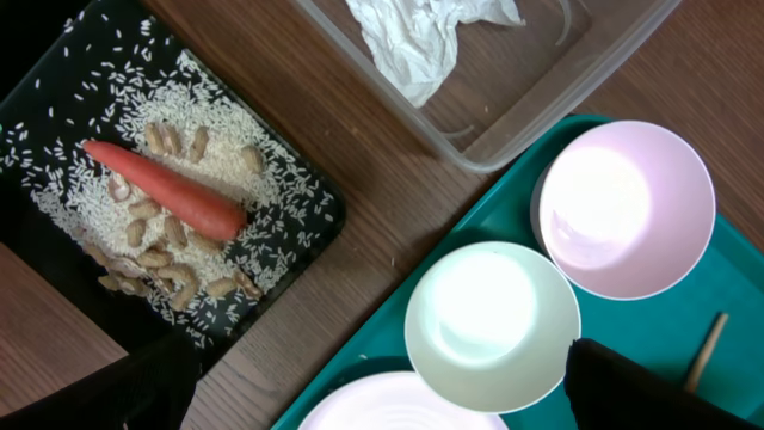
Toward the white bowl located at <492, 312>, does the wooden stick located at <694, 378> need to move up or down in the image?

up

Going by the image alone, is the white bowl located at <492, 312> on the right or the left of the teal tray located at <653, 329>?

left

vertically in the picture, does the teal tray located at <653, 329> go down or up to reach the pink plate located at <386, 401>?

down

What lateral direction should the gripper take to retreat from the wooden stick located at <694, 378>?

left

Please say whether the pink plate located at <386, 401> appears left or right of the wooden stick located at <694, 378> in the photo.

left

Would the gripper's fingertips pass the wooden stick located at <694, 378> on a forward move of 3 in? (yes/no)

no

